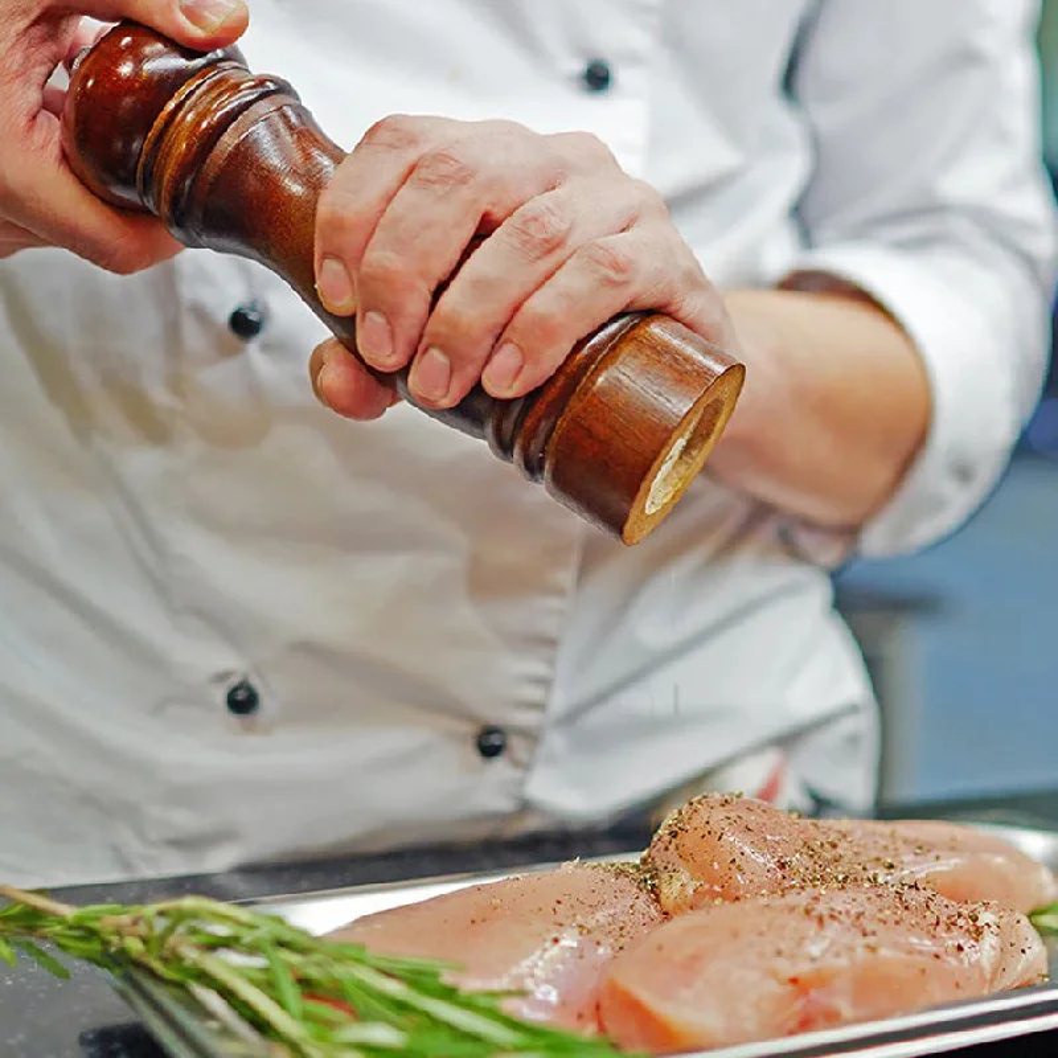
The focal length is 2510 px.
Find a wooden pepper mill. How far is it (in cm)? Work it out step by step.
Pixel: (269, 213)
Edge pixels: (73, 70), (697, 472)
Size in pixels = sqrt((697 - 73)**2 + (472 - 70)**2) = 742 px
Physical size ~ 22.1 cm
Distance from the camera = focal length * physical size / size in pixels = 2510 * 22.1 / 742 = 74.8 cm
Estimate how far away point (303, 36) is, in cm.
92.9
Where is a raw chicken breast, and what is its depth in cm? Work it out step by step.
Pixel: (810, 966)
Edge pixels: (603, 993), (1036, 934)
Size in pixels = sqrt((1036 - 603)**2 + (993 - 934)**2) = 437 px
Physical size ~ 12.3 cm
Distance from the camera = focal length * physical size / size in pixels = 2510 * 12.3 / 437 = 70.6 cm
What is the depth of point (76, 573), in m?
0.956
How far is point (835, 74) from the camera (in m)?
1.088
